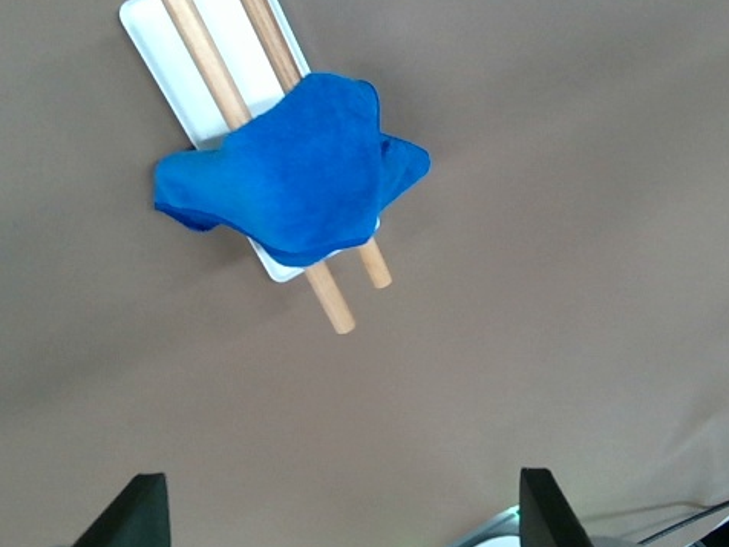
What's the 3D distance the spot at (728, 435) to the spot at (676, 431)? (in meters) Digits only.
0.101
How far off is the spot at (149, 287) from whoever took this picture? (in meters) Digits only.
0.486
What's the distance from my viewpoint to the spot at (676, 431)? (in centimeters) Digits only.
75.3
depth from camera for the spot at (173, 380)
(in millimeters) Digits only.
520
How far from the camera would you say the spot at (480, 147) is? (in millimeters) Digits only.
532
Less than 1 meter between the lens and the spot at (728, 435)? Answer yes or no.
Yes.
